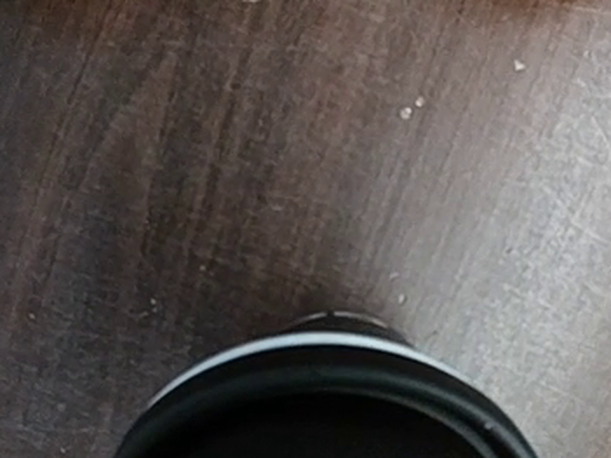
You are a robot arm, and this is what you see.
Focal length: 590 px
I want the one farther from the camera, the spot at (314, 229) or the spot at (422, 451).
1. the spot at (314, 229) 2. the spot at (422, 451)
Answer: 1.
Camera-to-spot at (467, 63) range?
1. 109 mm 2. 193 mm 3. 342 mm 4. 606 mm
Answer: 2.
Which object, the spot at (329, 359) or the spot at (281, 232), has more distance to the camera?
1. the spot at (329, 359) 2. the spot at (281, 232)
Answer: 2.
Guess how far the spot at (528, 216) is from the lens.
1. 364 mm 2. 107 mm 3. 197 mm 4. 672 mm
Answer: 3.
